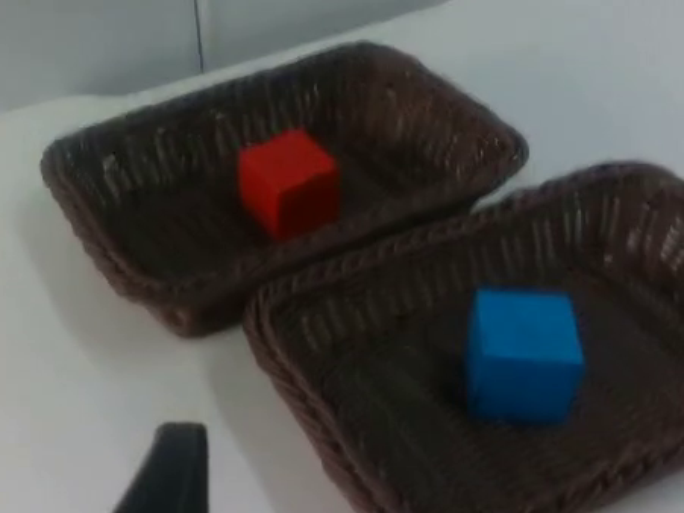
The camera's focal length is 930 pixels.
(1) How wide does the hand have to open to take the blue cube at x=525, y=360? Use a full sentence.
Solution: A gripper closing on the blue cube at x=525, y=360 needs an opening of about 6.0 cm.
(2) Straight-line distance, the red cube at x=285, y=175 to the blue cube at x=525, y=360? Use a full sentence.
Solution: The red cube at x=285, y=175 and the blue cube at x=525, y=360 are 19.5 cm apart.
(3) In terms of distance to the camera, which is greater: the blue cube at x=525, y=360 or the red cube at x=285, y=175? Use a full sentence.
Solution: Given the blue cube at x=525, y=360 and the red cube at x=285, y=175, the farther one from the lens is the red cube.
